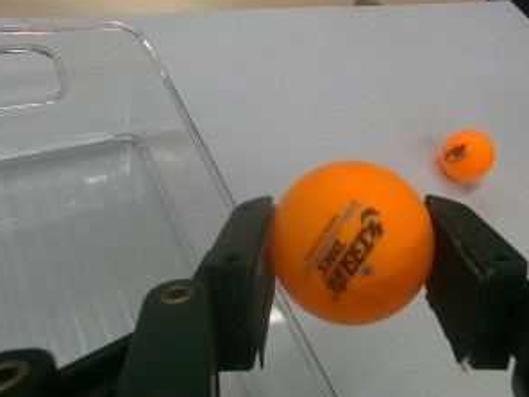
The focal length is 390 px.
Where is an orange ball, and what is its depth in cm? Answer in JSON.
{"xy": [351, 249], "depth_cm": 6.9}
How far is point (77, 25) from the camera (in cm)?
16.9
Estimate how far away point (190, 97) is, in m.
0.268
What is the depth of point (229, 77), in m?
0.291
